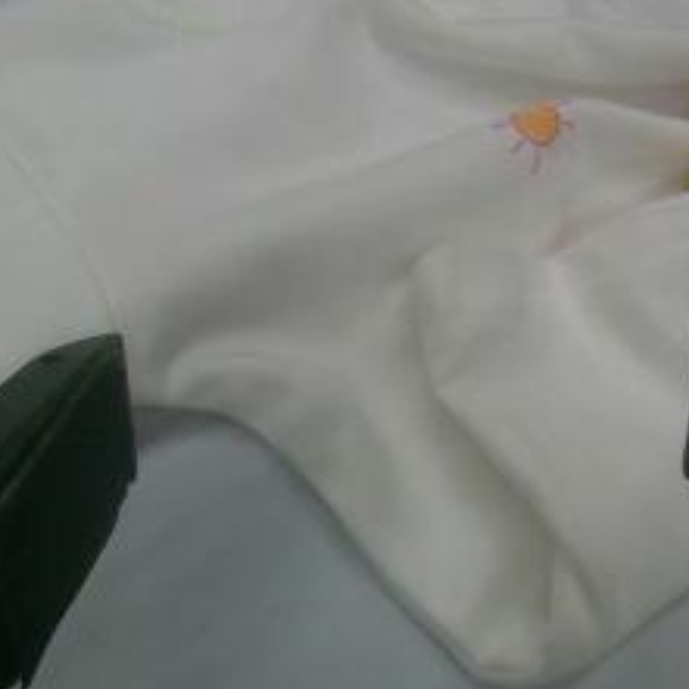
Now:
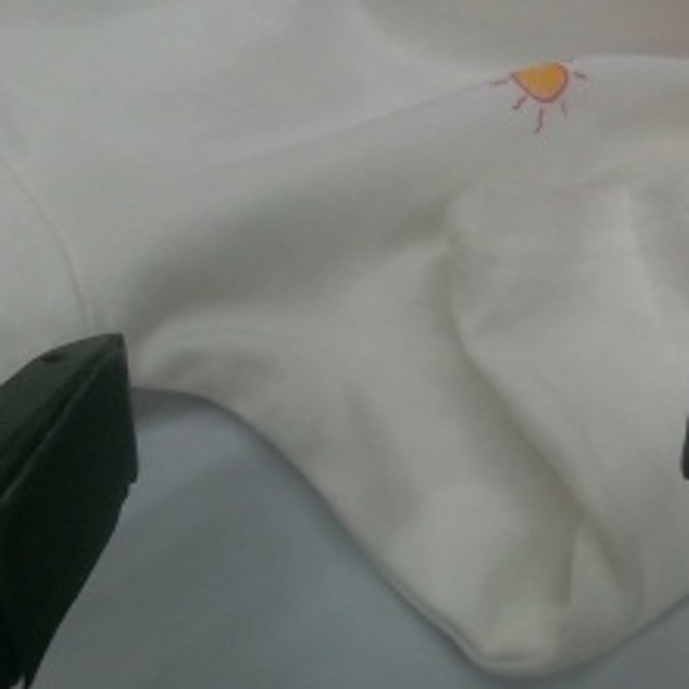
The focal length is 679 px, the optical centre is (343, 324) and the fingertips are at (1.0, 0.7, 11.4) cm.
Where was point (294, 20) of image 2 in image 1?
[309, 61]
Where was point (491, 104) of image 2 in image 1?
[491, 146]
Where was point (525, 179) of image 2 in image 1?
[521, 217]
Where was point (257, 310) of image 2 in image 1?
[273, 334]
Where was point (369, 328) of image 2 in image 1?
[375, 353]
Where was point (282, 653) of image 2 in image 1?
[292, 657]
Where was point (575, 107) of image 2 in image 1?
[565, 153]
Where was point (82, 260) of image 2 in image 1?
[114, 288]
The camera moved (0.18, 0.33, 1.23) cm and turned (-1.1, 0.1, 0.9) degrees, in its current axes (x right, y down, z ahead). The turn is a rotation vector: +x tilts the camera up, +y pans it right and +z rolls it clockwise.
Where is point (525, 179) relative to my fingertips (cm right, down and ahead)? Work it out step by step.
Same point in image 1: (521, 217)
Lens distortion: small
With the camera's turn undone = (521, 217) rotated by (1.1, -0.1, -0.9) degrees = (519, 201)
Parallax in y = 201 − 179 = 22 px
Pixels from centre = 201 − 324 = -123 px
Depth = (focal length × move down − pixels from centre × move ahead) ÷ parallax = (679 × 0.33 − (-123) × 1.23) ÷ 22 = (224.07 − (-151.29)) ÷ 22 = 375.36 ÷ 22 = 17.1 cm
Right of the camera = (x − centre x) × depth ÷ focal length = (525 − 343) × 17.1 ÷ 679 = 4.6 cm
Down from the camera = (y − centre y) × depth ÷ focal length = (179 − 324) × 17.1 ÷ 679 = -3.7 cm
Offset = (right, down, depth) − fingertips = (4.6, -3.7, 17.1) − (1.0, 0.7, 11.4) = (3.6, -4.4, 5.7) cm
Between the fingers? no
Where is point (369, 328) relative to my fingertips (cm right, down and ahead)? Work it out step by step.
Same point in image 1: (375, 353)
Lens distortion: small, but the shift is too small to rely on once the turn is undone
Estimated depth ≈ 15.5 cm
Right of the camera = (x − centre x) × depth ÷ focal length = (369 − 343) × 15.5 ÷ 679 = 0.6 cm
Down from the camera = (y − centre y) × depth ÷ focal length = (328 − 324) × 15.5 ÷ 679 = 0.1 cm
Offset = (right, down, depth) − fingertips = (0.6, 0.1, 15.5) − (1.0, 0.7, 11.4) = (-0.4, -0.6, 4.1) cm
Between the fingers? no
